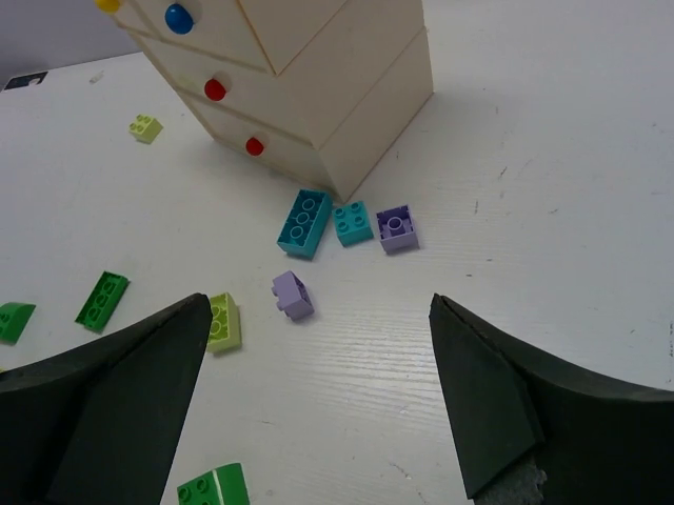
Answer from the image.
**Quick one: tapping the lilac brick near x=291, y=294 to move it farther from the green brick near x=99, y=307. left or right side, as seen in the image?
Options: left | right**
left

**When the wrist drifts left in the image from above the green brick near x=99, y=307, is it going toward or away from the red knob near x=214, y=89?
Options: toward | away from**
away from

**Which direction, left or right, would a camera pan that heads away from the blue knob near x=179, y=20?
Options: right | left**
right

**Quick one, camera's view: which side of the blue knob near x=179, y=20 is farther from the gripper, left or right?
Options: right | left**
left

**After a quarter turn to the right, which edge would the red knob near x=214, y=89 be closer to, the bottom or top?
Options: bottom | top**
top

